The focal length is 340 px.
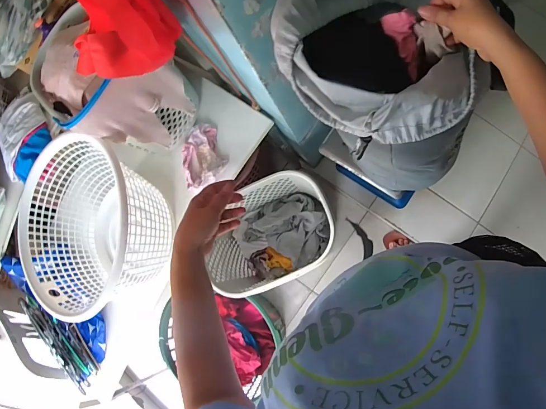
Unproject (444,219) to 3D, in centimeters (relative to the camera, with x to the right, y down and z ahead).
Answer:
(67.1, 6.5, 123.3)

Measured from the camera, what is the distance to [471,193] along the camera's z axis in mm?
1231

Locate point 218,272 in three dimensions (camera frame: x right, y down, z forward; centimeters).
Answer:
(-19.3, 23.0, 115.0)

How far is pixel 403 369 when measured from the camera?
8.27 inches

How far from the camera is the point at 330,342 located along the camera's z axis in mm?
255

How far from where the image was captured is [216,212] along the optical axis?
501mm

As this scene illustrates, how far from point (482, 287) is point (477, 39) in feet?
0.836

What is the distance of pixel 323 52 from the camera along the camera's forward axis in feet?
2.590

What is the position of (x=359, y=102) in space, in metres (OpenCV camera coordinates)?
(0.101, -0.123, 0.390)

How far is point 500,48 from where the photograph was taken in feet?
0.860

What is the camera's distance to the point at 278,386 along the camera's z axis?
0.251 metres

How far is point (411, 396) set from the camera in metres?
0.189

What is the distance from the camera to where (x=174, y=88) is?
2.665 ft
